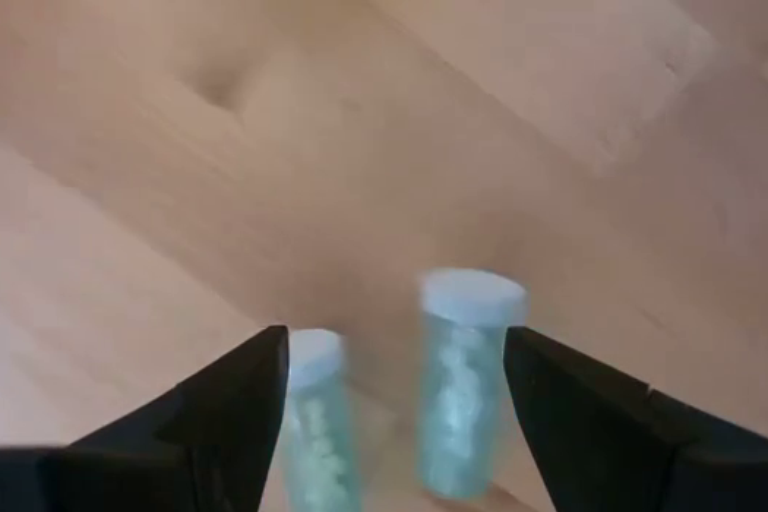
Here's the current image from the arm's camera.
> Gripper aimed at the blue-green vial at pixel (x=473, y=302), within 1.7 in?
yep
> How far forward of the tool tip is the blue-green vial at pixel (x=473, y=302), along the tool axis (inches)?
~1.2 in
